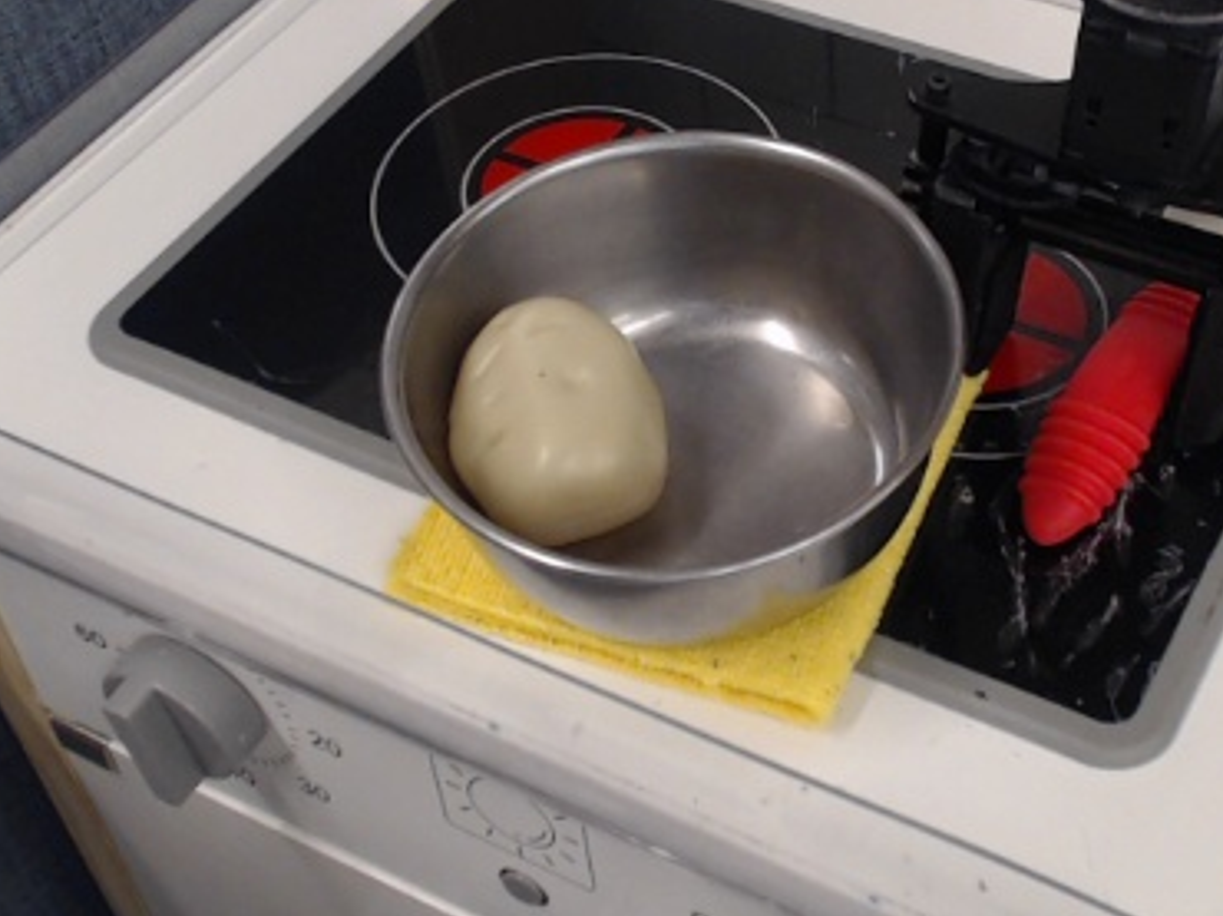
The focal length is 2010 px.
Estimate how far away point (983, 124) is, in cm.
42.9
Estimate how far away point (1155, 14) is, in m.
0.381
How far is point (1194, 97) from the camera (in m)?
0.397
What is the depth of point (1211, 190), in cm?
41.6
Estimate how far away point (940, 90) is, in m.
0.437
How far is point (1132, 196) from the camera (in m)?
0.415
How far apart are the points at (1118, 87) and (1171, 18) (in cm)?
2.7
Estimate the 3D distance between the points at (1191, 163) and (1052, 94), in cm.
4.3
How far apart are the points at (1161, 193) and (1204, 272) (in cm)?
2.5
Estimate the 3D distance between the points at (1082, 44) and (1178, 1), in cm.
2.5
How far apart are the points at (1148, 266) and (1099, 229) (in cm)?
1.3
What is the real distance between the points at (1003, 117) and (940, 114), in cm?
1.4
